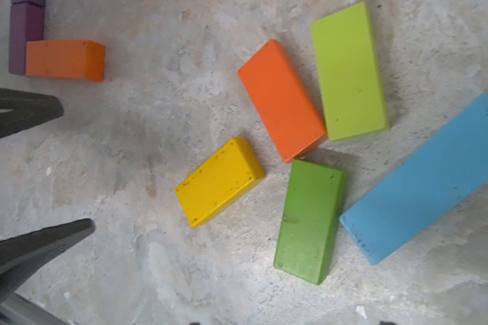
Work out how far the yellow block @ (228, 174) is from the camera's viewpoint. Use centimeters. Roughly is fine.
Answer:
The camera is 19 centimeters from the yellow block @ (228, 174).
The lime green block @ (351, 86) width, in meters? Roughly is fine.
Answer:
Approximately 0.03 meters.
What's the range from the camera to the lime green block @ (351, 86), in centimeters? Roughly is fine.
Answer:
The depth is 16 centimeters.
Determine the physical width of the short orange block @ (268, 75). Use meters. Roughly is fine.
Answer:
Around 0.03 meters across.
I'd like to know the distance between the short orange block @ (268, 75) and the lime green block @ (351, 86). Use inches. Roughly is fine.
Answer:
I get 2 inches.
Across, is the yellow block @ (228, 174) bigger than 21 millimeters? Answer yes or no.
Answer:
Yes.
